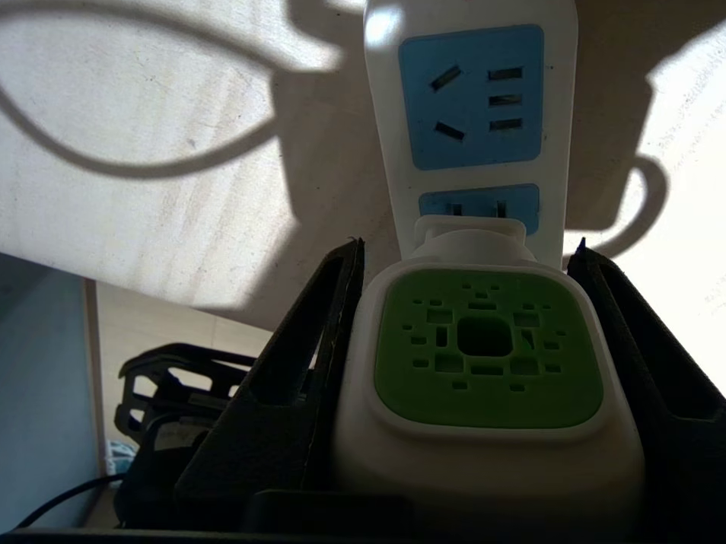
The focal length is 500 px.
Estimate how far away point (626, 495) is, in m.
0.073
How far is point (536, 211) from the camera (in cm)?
14.2
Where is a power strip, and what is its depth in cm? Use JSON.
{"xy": [469, 54], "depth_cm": 11.7}
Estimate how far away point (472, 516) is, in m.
0.070
